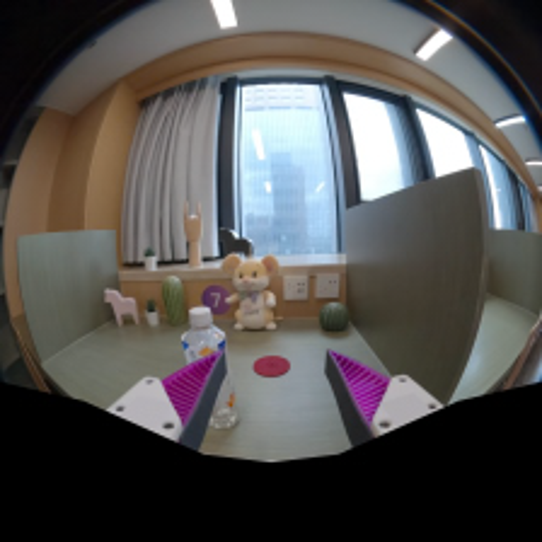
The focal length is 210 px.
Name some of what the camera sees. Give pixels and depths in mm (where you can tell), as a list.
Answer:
- grey table (279,417): 310 mm
- pink toy (122,308): 685 mm
- green ball (335,318): 645 mm
- red round coaster (272,366): 484 mm
- small clear glass (223,412)
- clear water bottle (204,339)

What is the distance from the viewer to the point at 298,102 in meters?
1.248

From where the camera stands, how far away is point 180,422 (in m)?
0.065

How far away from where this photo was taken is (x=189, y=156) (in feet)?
3.356

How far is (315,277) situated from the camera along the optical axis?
30.27 inches

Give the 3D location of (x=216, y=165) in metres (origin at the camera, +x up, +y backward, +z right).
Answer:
(0.657, -1.185, -0.346)

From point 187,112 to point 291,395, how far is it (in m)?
1.508

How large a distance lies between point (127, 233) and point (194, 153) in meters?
0.610

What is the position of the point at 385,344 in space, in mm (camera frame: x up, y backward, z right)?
(-175, -421, 267)

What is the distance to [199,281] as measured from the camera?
2.598ft

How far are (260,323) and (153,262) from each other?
0.528 m

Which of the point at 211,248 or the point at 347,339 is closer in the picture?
the point at 347,339

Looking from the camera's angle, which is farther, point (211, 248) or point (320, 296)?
point (211, 248)

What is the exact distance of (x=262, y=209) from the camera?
1349mm

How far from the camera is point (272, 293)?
716 millimetres

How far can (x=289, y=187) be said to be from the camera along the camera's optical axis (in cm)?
133.8

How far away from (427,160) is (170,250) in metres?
1.962

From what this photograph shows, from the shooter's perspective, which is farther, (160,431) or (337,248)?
(337,248)
